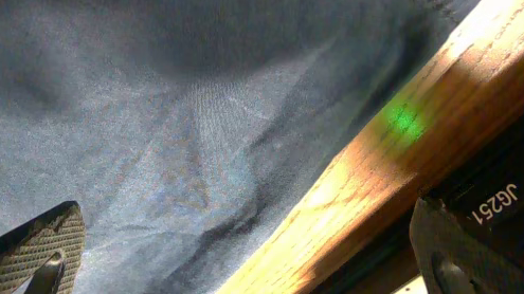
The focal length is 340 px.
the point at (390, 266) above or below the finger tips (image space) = below
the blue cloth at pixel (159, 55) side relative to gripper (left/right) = left
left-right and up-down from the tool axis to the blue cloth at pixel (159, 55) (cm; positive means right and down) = (-2.7, -3.9)
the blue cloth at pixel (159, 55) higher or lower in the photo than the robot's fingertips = higher
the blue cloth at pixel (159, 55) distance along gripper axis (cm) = 3.4
